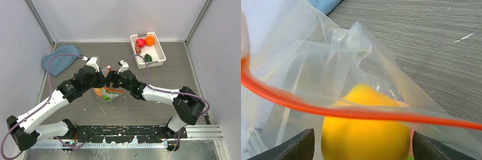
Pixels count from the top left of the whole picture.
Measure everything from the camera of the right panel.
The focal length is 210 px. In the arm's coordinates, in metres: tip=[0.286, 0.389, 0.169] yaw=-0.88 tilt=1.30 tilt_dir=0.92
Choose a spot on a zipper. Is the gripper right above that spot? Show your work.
Zipper: at (374, 115)
Spot straight below the gripper: (362, 134)
Offset right in the picture ≈ 0.020 m
Offset up in the picture ≈ 0.007 m
Picture right, in the arm's axes = (cos(yaw), sin(yaw)) = (cos(-0.88), sin(-0.88)) = (0.637, -0.771)
Picture up, in the arm's axes = (-sin(yaw), cos(yaw)) = (0.771, 0.637)
Move = offset right · picture right + offset up · picture up = 0.020 · (0.637, -0.771) + 0.007 · (0.771, 0.637) = (0.018, -0.011) m
Target = tip + move = (0.286, 0.389) + (0.018, -0.011) = (0.304, 0.378) m
Distance to move = √(0.018² + (-0.011)²) = 0.021 m
Lined up (within 0.02 m)? 0.021 ≥ 0.02, so no
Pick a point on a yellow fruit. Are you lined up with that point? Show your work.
Yellow fruit: at (366, 149)
Spot straight below the gripper: (362, 134)
Offset right in the picture ≈ 0.013 m
Offset up in the picture ≈ -0.014 m
Picture right, in the arm's axes = (cos(yaw), sin(yaw)) = (cos(-0.88), sin(-0.88)) = (0.637, -0.771)
Picture up, in the arm's axes = (-sin(yaw), cos(yaw)) = (0.771, 0.637)
Move = offset right · picture right + offset up · picture up = 0.013 · (0.637, -0.771) + (-0.014) · (0.771, 0.637) = (-0.003, -0.019) m
Target = tip + move = (0.286, 0.389) + (-0.003, -0.019) = (0.283, 0.370) m
Distance to move = √((-0.003)² + (-0.019)²) = 0.019 m
Lined up (within 0.02 m)? 0.019 < 0.02, so yes
